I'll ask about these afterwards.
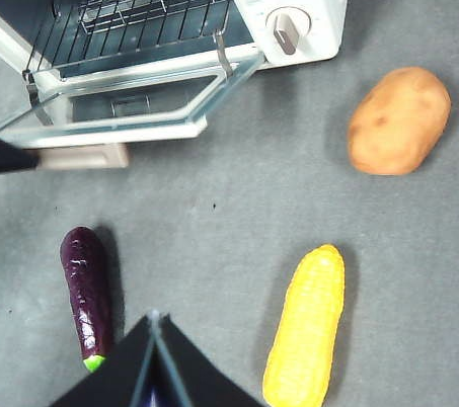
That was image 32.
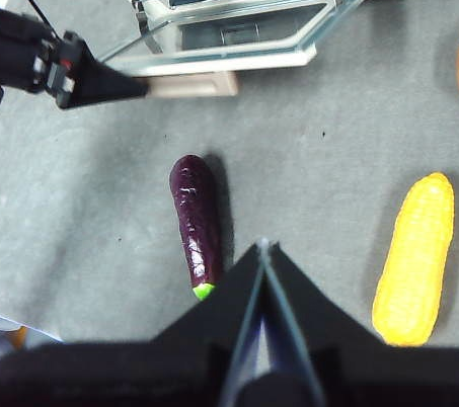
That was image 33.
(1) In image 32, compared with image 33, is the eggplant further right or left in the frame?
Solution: Left
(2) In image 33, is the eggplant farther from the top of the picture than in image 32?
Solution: No
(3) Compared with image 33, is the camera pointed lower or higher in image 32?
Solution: Higher
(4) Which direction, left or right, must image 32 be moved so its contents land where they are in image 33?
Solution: Right
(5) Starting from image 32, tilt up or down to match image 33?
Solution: Down
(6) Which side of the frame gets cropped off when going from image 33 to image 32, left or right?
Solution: Left
